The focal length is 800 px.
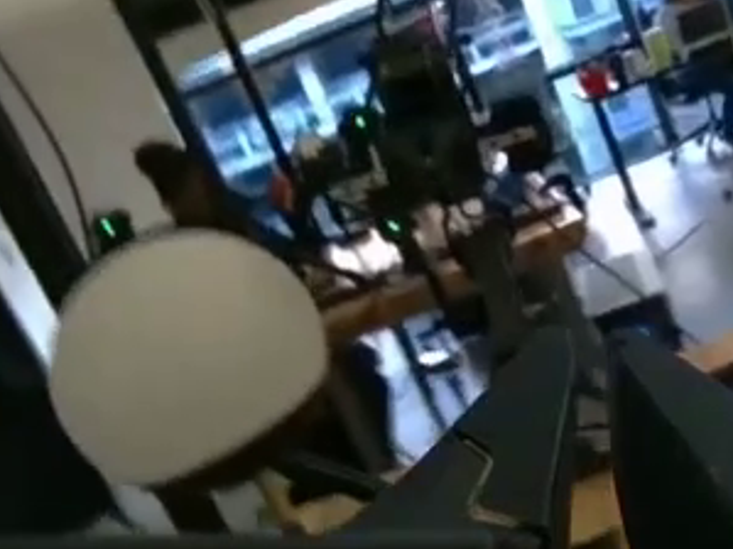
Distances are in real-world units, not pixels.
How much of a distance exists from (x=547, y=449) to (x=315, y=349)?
22.86 inches

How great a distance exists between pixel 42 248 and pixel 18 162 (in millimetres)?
74

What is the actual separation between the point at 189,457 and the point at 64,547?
1.912 ft

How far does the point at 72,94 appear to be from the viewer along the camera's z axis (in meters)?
3.972

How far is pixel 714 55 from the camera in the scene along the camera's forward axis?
14.401ft

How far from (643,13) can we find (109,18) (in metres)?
2.835

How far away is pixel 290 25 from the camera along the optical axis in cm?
468.1

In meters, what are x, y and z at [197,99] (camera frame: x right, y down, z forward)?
(-0.781, -0.839, 4.004)

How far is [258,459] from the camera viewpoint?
636 mm

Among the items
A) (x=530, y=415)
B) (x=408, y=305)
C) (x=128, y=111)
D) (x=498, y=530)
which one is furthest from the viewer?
(x=128, y=111)

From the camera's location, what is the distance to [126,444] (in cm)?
61.0

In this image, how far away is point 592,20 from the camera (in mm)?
4466

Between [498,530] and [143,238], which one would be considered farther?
[143,238]

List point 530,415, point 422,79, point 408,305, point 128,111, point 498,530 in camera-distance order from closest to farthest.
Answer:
point 498,530 < point 530,415 < point 422,79 < point 408,305 < point 128,111

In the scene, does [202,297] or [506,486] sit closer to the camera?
[506,486]

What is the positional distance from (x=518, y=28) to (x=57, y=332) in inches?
170.27

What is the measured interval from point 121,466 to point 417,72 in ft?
1.178

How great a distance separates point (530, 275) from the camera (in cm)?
165.1

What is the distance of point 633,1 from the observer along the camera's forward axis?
4416 millimetres

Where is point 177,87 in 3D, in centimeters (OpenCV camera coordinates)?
(-85.8, -88.2, 394.6)

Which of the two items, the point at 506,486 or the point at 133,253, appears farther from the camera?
the point at 133,253

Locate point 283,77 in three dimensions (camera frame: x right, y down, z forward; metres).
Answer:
(-0.457, -1.134, 4.722)

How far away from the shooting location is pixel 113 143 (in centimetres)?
398.7
